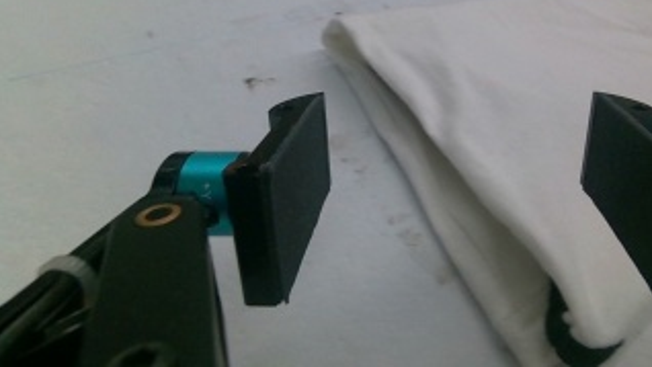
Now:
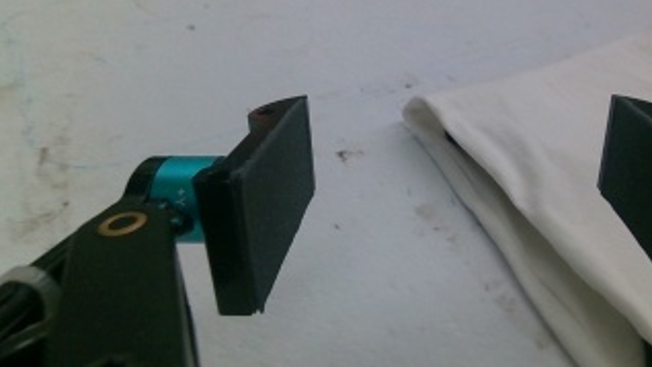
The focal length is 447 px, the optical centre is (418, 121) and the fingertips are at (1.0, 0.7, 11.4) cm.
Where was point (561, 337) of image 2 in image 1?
[464, 272]
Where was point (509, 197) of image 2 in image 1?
[422, 126]
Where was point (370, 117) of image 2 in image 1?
[288, 44]
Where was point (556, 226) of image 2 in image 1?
[469, 155]
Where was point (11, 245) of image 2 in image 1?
out of view
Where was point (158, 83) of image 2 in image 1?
[47, 0]
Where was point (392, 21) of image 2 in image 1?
out of view
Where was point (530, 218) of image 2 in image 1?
[441, 147]
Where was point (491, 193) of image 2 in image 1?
[406, 123]
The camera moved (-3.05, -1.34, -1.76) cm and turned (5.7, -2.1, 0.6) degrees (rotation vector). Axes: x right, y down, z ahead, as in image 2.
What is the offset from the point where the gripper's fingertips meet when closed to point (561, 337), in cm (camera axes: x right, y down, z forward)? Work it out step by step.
In image 1: (464, 272)
Lens distortion: small
Without the rotation = (464, 272) rotated by (-5.7, 2.1, -0.6) degrees = (485, 324)
Shift in x = 485 - 561 = -76 px
Pixels from centre = 485 - 418 = 67 px
Depth = (focal length * move right - pixels from centre * move ahead) / shift = (447 * (-3.05) - 67 * (-1.76)) / (-76) = (-1363.35 - (-117.92)) / (-76) = -1245.43 / (-76) = 16.4 cm
Right of the camera = (x - centre x) * depth / focal length = (561 - 418) * 16.4 / 447 = 5.2 cm
Down from the camera = (y - centre y) * depth / focal length = (337 - 121) * 16.4 / 447 = 7.9 cm
Offset = (right, down, depth) - fingertips = (5.2, 7.9, 16.4) - (1.0, 0.7, 11.4) = (4.2, 7.2, 5.0) cm
Would the fingertips close on that exact spot? no
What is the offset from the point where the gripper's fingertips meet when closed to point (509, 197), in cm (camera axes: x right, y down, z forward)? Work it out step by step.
In image 1: (422, 126)
Lens distortion: small
Without the rotation = (422, 126) rotated by (-5.7, 2.1, -0.6) degrees = (439, 171)
Shift in x = 439 - 509 = -70 px
Pixels from centre = 439 - 418 = 21 px
Depth = (focal length * move right - pixels from centre * move ahead) / shift = (447 * (-3.05) - 21 * (-1.76)) / (-70) = (-1363.35 - (-36.96)) / (-70) = -1326.39 / (-70) = 18.9 cm
Right of the camera = (x - centre x) * depth / focal length = (509 - 418) * 18.9 / 447 = 3.8 cm
Down from the camera = (y - centre y) * depth / focal length = (197 - 121) * 18.9 / 447 = 3.2 cm
Offset = (right, down, depth) - fingertips = (3.8, 3.2, 18.9) - (1.0, 0.7, 11.4) = (2.8, 2.5, 7.5) cm
Would the fingertips close on that exact spot? no
